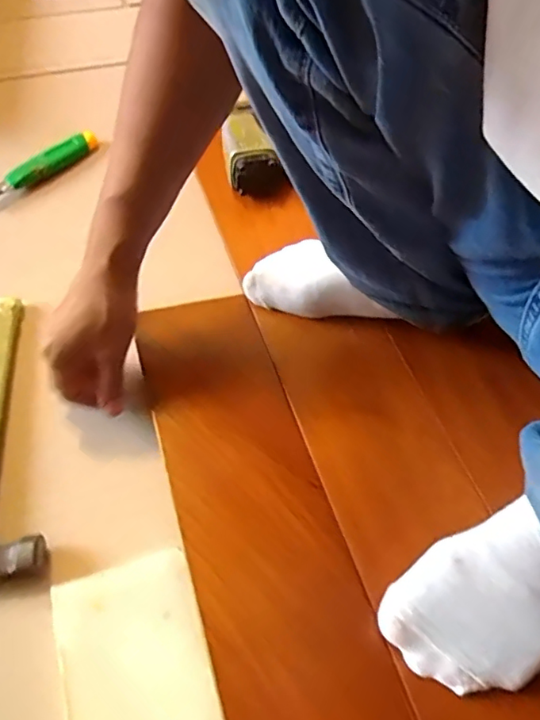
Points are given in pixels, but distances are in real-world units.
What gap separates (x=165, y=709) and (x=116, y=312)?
0.938ft

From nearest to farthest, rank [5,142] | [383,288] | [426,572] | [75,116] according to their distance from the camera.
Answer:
[426,572] → [383,288] → [5,142] → [75,116]

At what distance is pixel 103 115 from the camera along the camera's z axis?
1.034m

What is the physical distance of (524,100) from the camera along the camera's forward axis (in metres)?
0.220

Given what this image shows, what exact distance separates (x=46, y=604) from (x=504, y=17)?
466 mm

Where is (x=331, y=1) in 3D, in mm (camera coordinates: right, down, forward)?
(23, -135, 203)

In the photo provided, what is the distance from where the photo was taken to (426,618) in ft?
1.306

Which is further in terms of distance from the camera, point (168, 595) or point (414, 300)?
point (414, 300)

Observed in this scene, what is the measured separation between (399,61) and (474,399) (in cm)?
40.7

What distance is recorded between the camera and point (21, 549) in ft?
1.428

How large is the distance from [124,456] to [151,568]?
4.39 inches

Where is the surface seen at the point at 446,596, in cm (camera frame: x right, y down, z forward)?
(12.4, 16.5, 40.2)

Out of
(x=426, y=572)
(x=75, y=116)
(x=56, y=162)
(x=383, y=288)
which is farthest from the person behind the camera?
(x=75, y=116)

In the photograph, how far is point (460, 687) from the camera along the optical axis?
38.9cm

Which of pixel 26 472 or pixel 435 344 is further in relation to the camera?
pixel 435 344

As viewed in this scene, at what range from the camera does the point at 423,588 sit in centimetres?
40.6

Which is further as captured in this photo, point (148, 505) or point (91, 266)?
point (148, 505)

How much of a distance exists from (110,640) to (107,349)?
0.215m

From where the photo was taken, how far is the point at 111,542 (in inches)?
18.66

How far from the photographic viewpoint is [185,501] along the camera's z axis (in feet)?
1.516

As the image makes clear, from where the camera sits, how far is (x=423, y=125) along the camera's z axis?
25.4 centimetres

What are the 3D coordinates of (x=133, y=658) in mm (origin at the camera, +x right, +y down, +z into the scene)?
(-95, 207, 406)

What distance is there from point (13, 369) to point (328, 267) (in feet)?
1.034
